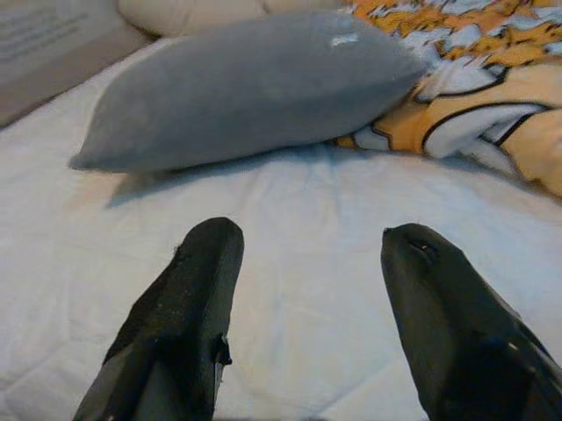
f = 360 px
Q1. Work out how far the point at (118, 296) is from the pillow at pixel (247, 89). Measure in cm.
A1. 24.8 centimeters.

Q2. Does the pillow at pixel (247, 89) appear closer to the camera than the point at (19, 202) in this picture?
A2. Yes.

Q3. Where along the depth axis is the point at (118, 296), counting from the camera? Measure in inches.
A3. 13.3 inches.

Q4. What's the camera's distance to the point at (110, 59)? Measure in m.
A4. 0.980 meters.

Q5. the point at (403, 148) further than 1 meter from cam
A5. No.

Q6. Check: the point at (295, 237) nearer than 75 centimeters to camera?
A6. Yes.

